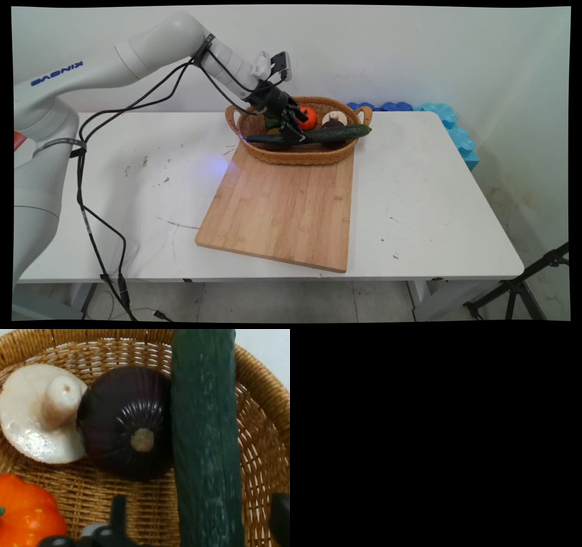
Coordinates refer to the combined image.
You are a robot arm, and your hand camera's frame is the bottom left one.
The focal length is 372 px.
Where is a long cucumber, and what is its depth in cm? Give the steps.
Location: (206, 441)
Opposite edges: (173, 442), (237, 439)
Size in pixels = √((237 - 173)² + (442 - 439)²) = 64 px
Physical size ≈ 3.7 cm
Depth = focal length · physical size / size in pixels = 372 · 3.7 / 64 = 21.5 cm
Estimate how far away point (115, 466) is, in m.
0.251
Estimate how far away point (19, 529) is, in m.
0.231
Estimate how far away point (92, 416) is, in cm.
24.4
